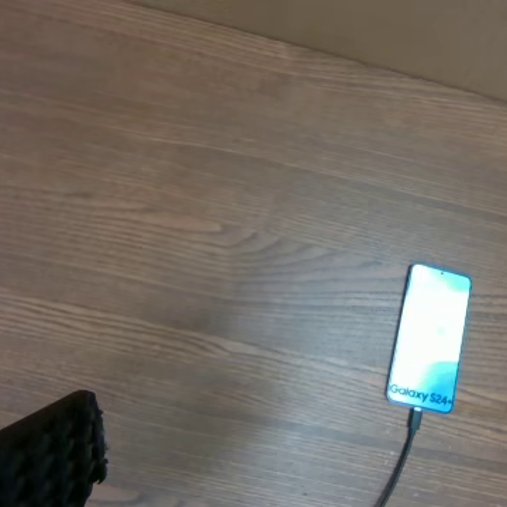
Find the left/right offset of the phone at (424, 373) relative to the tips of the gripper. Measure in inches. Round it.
right by 4 in
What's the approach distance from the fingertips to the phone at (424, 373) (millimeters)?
324 mm
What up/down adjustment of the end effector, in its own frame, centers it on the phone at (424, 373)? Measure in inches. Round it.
down by 11 in
